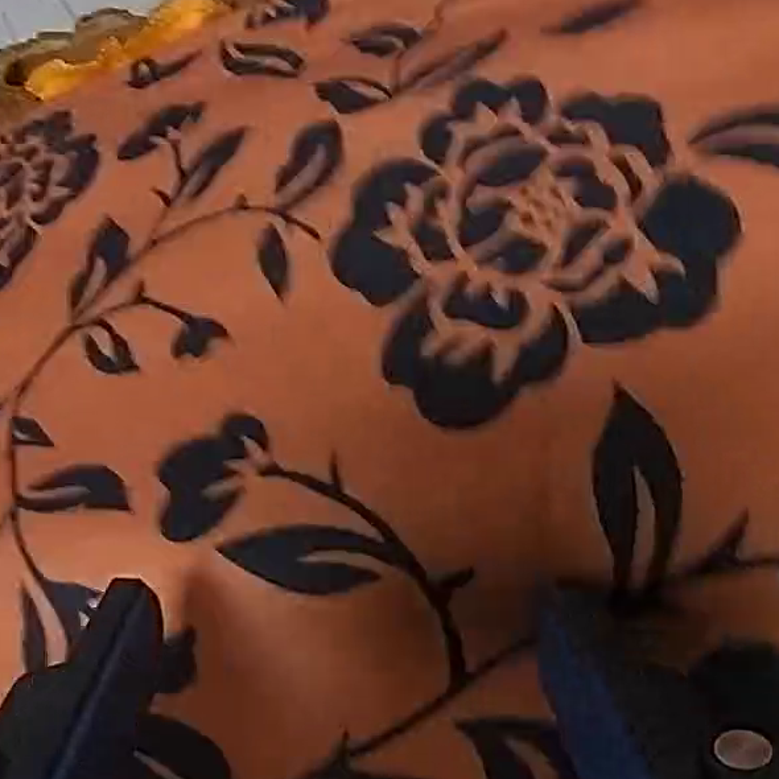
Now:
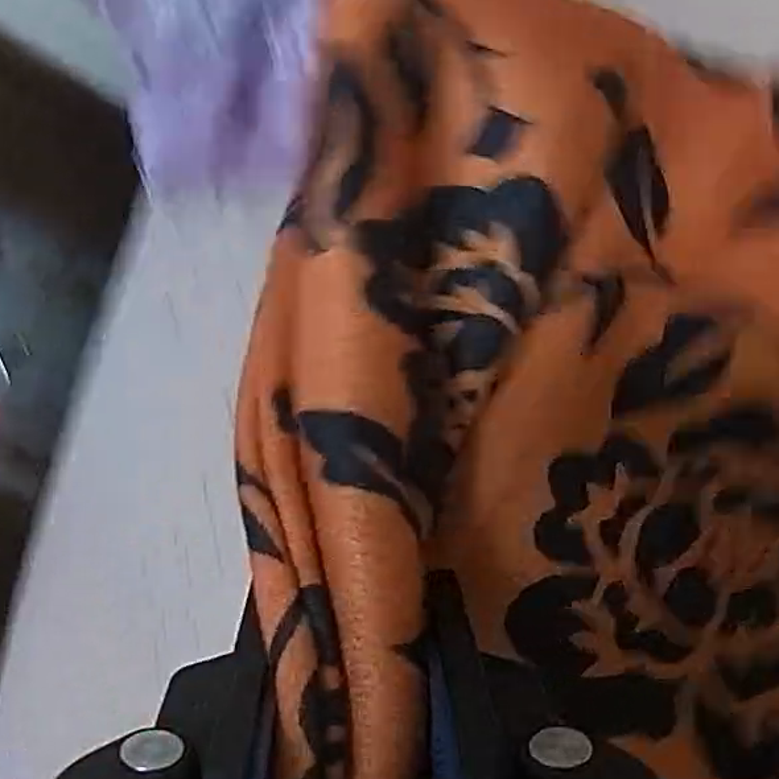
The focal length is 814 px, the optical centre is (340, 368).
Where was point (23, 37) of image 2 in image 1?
out of view
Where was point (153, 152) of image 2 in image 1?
out of view
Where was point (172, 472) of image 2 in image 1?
out of view
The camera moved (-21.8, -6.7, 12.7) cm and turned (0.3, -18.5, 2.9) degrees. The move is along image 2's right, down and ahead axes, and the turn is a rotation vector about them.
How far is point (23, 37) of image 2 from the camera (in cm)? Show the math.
Same point in image 1: out of view, so can't triangulate
Depth ≈ 105.4 cm
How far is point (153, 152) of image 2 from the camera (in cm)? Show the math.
Same point in image 1: out of view, so can't triangulate
Depth ≈ 62.4 cm
